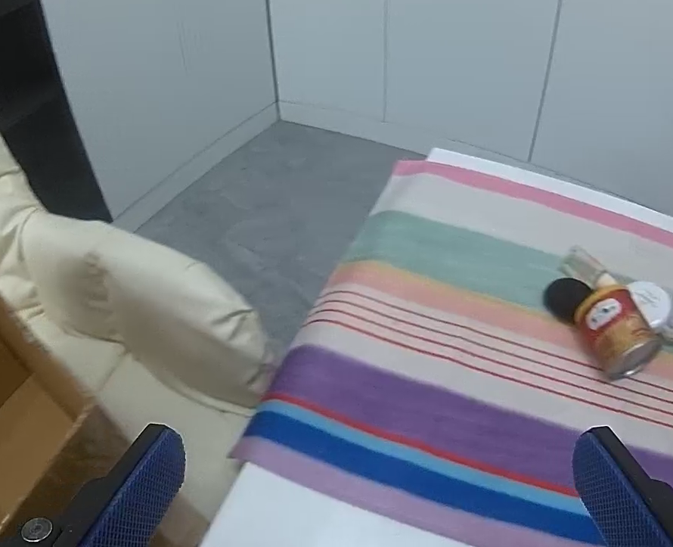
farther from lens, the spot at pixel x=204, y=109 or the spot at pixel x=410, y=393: the spot at pixel x=204, y=109
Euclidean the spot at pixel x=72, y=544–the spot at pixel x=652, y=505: 0.105 m
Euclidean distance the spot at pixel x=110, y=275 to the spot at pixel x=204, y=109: 1.078 m
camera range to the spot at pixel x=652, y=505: 0.064 m
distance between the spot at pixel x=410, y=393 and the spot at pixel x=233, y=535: 0.171 m
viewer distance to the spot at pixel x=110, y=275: 0.376 m
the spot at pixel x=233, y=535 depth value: 0.276 m
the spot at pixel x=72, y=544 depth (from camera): 0.061 m
